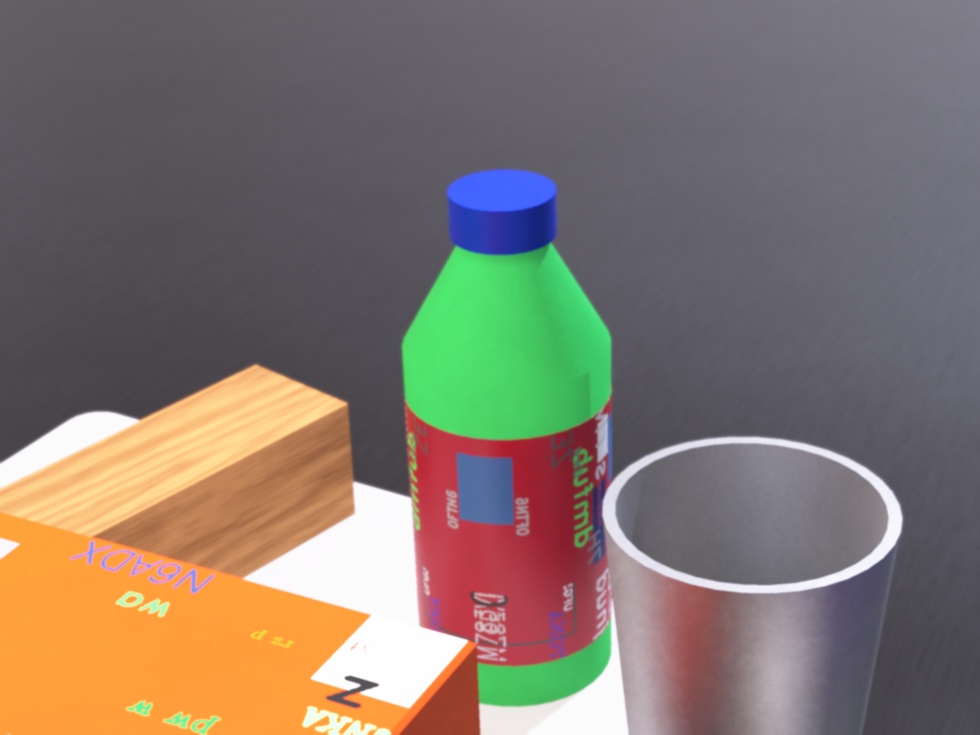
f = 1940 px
how far the block at [207, 477] from the bottle at [511, 448]
(in inches) 5.0 inches
what length is the bottle
(in inches) 6.3 inches
Estimate the bottle's real width, not how big it looks in the image. (in inches) 2.3 inches
